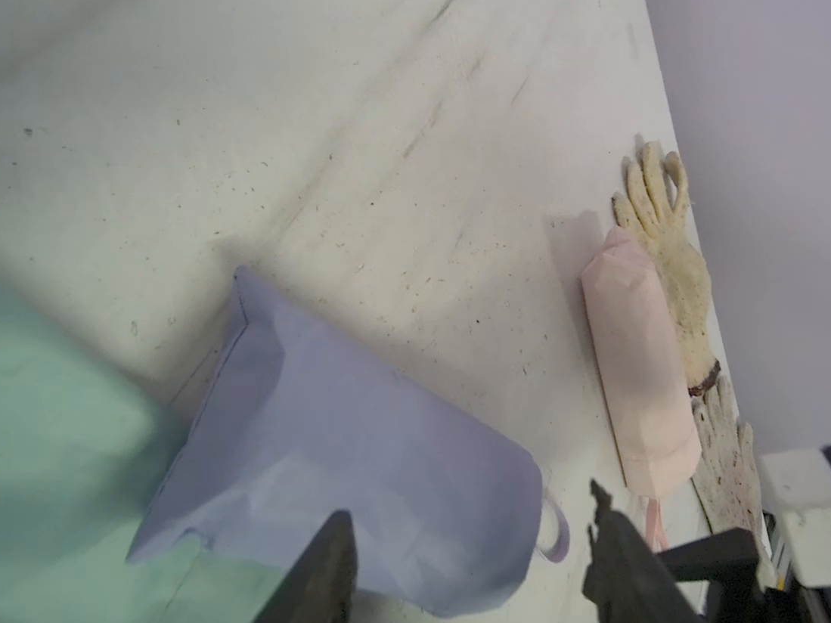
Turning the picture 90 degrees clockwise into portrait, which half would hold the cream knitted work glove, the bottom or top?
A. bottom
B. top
A.
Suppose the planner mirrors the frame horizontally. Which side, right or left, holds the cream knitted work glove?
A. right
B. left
B.
